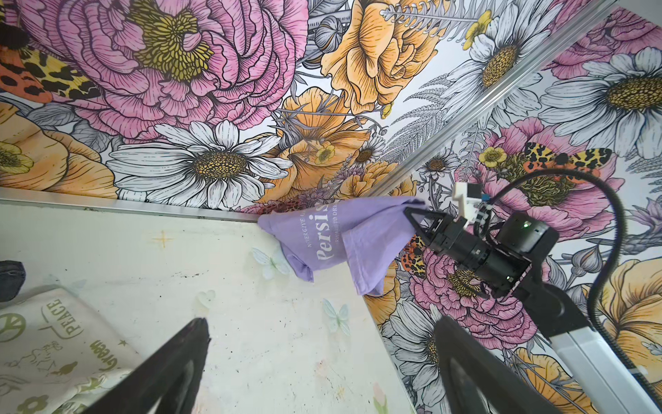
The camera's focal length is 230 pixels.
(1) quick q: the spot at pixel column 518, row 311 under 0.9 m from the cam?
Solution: yep
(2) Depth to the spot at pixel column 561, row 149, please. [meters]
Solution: 0.580 m
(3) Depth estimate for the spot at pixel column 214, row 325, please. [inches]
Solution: 16.7 in
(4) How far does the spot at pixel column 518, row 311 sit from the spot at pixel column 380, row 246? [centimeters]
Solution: 43.2 cm
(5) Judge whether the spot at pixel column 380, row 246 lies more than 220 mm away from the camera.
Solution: yep
